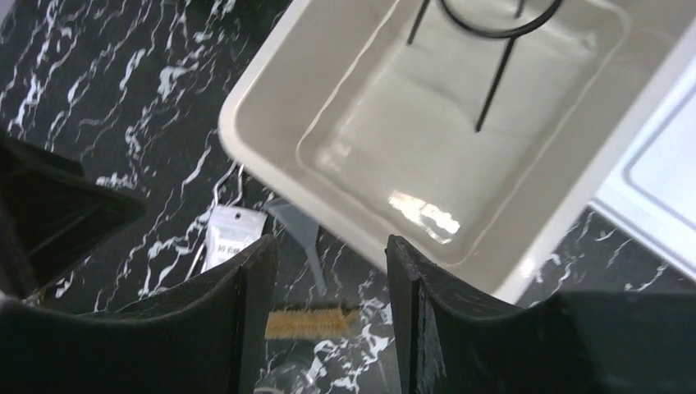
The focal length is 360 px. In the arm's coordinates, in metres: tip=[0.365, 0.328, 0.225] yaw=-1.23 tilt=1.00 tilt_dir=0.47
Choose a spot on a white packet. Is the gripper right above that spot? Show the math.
White packet: pixel (235, 223)
Spot straight below the gripper: (355, 242)
Error right in the image ≈ -0.149 m
Error up in the image ≈ 0.020 m
Image right, in the arm's axes = (cos(yaw), sin(yaw)) = (cos(-1.23), sin(-1.23)) = (0.334, -0.942)
Image up, in the arm's axes = (-sin(yaw), cos(yaw)) = (0.942, 0.334)
Move = error right × image right + error up × image up = -0.149 × (0.334, -0.942) + 0.020 × (0.942, 0.334) = (-0.031, 0.147) m
Target = tip + move = (0.365, 0.328) + (-0.031, 0.147) = (0.334, 0.475) m
Length of the move = √((-0.031)² + 0.147²) = 0.150 m
Lined up (within 0.02 m)? 0.150 ≥ 0.02, so no
